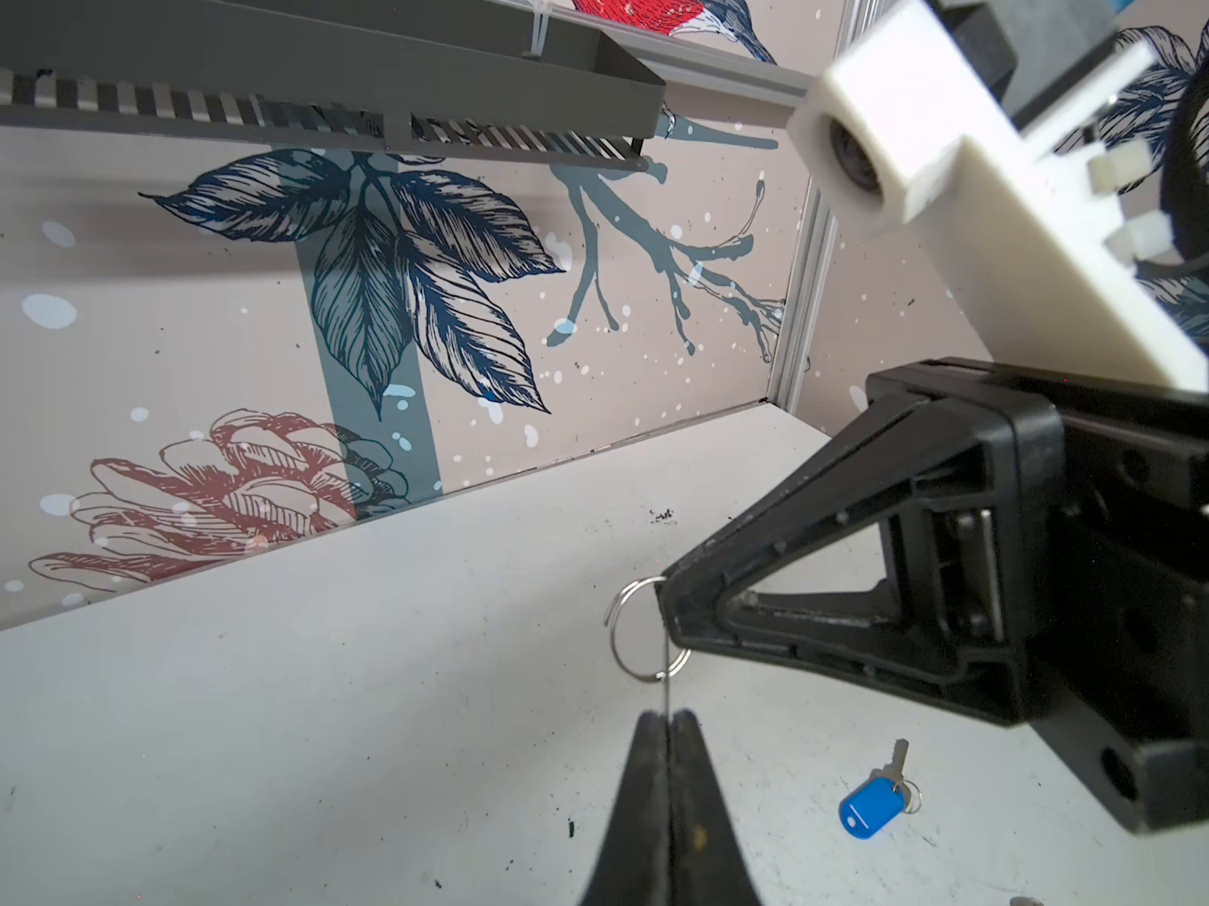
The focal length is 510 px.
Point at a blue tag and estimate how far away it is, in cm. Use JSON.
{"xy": [871, 806], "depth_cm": 33.1}
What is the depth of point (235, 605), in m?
0.413
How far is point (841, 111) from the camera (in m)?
0.095
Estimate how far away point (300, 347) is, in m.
0.458
